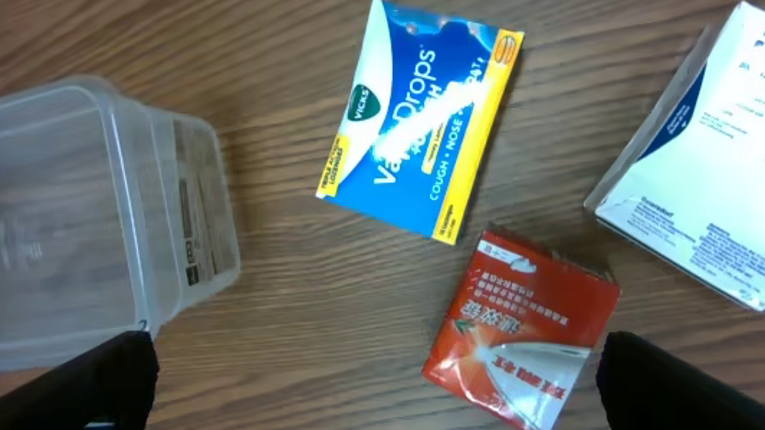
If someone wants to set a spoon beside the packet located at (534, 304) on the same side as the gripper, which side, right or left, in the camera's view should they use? left
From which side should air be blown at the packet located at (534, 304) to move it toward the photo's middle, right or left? right
